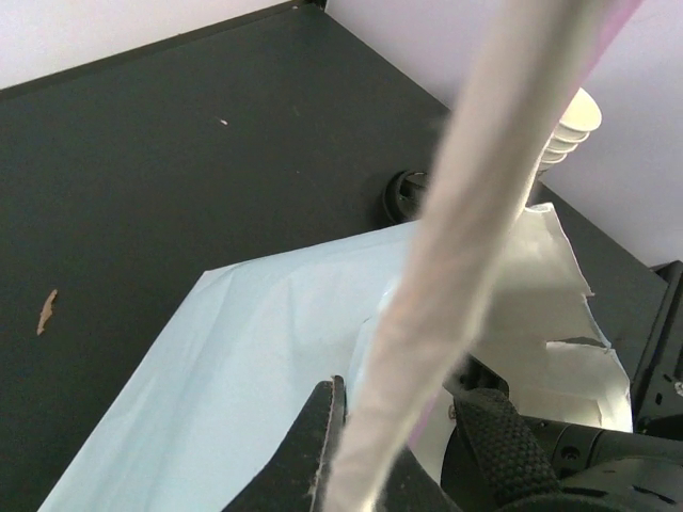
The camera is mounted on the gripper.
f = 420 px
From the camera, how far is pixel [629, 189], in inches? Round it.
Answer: 24 in.
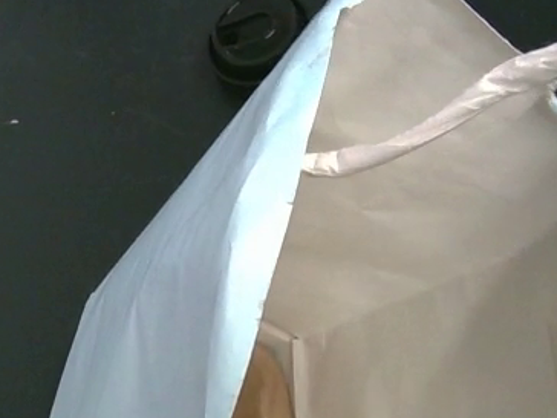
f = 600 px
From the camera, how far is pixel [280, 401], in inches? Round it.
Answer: 12 in.
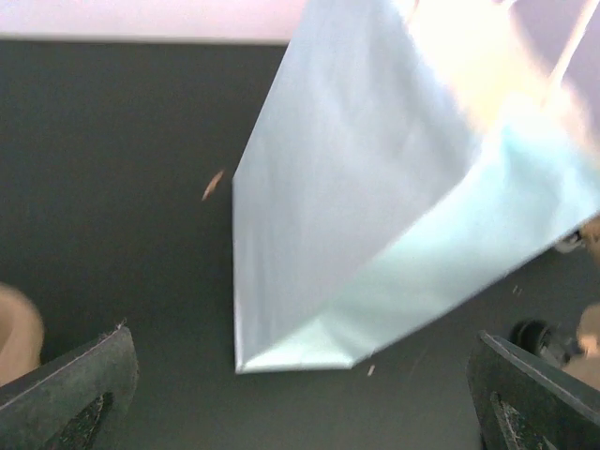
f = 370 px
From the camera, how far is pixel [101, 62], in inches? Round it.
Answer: 17 in.
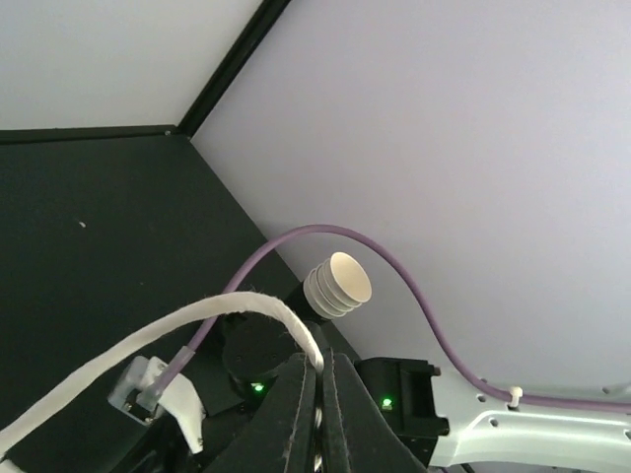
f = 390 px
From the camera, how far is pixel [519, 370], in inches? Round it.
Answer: 27 in.
